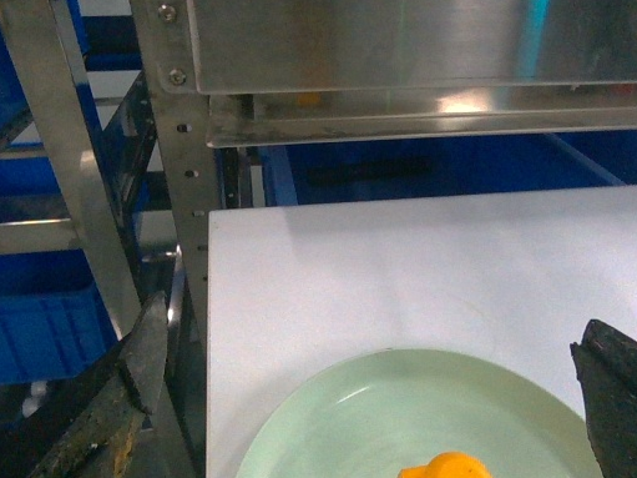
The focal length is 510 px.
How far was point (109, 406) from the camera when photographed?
0.265 ft

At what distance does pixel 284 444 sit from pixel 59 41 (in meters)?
0.301

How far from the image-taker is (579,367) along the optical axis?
10.3 centimetres

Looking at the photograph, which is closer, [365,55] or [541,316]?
[365,55]

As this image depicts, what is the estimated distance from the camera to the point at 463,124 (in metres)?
0.317

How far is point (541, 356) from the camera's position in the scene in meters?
0.286

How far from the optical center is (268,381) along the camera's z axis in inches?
10.42

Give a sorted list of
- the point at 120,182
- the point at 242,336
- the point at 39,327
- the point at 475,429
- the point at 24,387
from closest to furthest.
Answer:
the point at 475,429 < the point at 242,336 < the point at 120,182 < the point at 39,327 < the point at 24,387

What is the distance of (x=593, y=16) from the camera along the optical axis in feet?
0.869

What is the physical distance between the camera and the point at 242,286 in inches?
12.37

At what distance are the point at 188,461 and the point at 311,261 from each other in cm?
60.9

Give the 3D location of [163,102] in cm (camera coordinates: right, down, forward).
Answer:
(-12.7, -11.2, 41.3)

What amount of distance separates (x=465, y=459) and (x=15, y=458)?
0.155 m

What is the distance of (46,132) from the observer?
0.384m

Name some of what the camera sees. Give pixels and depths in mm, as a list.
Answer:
- metal rack (62, 147): 396 mm

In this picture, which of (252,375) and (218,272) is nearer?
(252,375)

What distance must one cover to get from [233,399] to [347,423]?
5.8cm

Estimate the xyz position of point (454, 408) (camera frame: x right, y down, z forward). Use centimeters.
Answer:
(6.8, 8.5, 25.4)
